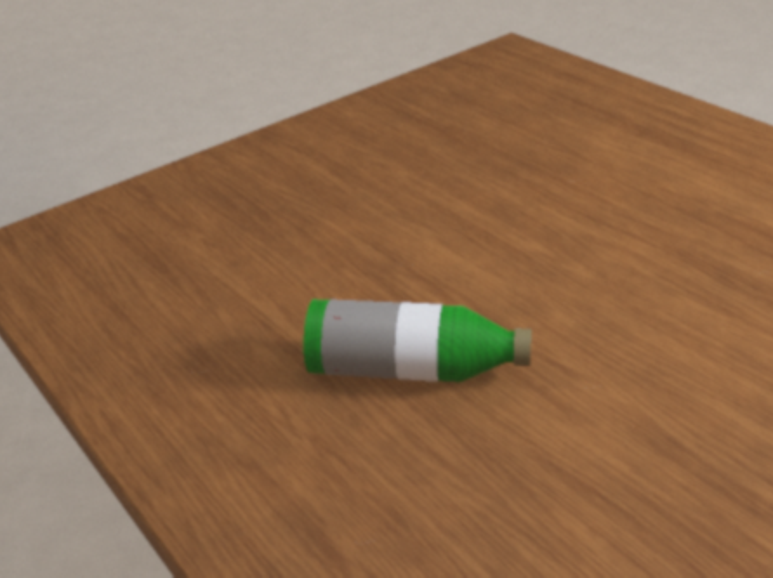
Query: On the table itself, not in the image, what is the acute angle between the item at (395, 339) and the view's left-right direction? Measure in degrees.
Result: About 8 deg.
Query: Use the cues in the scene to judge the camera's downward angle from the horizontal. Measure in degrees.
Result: About 37 deg.
